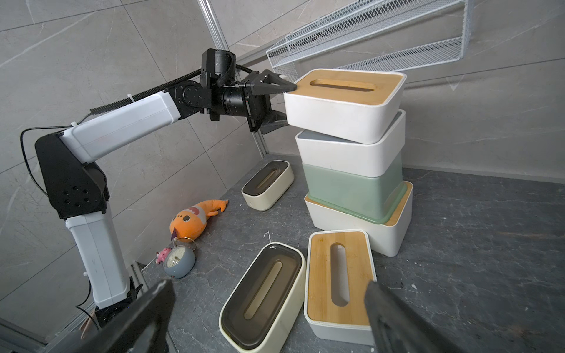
The camera is separated from the spot at pixel (x=153, y=156) by 731 millimeters.
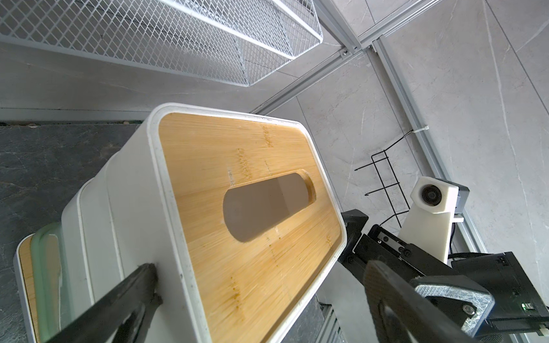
The camera is separated from the spot at pixel (x=184, y=126) by 110 millimeters.
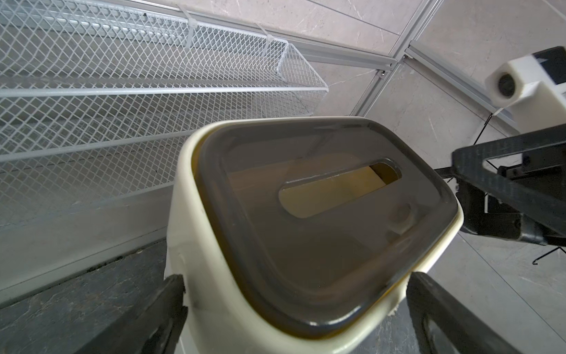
The camera is separated from the spot at pixel (x=471, y=275) by 625 millimeters.
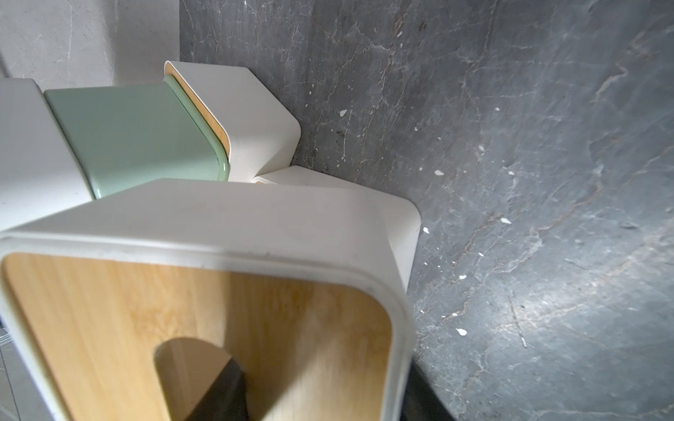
The camera is separated from the spot at pixel (x=454, y=74) by 179 millimeters.
